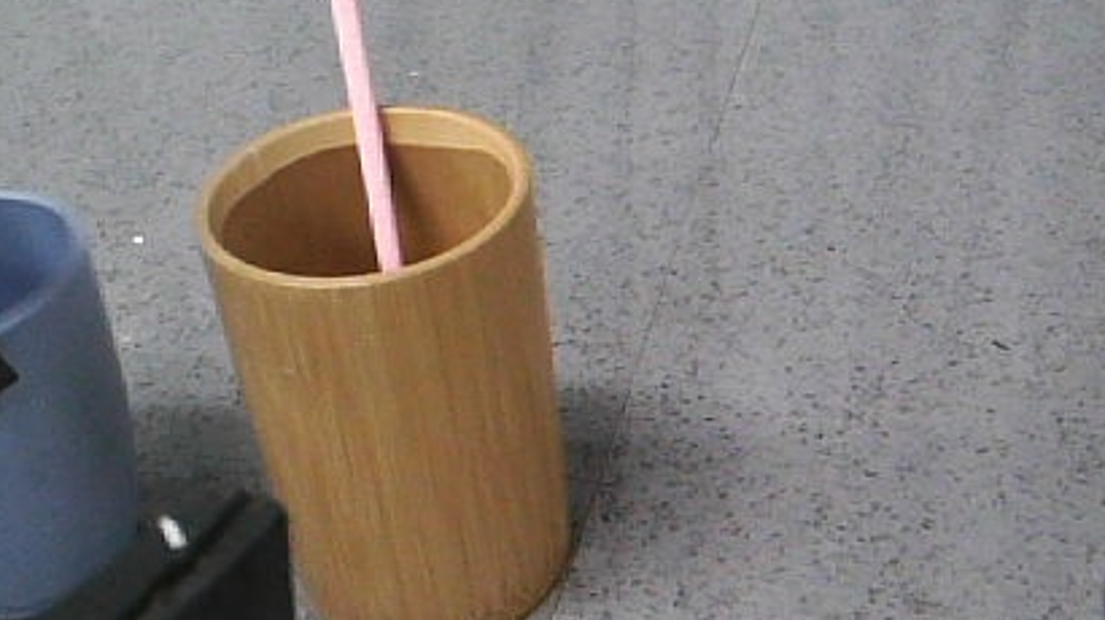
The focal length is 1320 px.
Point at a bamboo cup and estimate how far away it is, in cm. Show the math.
Pixel: (397, 386)
Endpoints: (247, 398), (550, 365)
Size in pixels = sqrt((550 - 247)^2 + (398 - 365)^2) = 305 px
True size: about 7.5 cm
Distance = focal length * true size / size in pixels = 1320 * 7.5 / 305 = 32.5 cm
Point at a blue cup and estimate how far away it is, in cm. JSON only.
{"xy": [9, 508], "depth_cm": 35.4}
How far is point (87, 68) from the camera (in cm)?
66.8
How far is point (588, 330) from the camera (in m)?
0.482
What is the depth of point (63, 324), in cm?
34.7
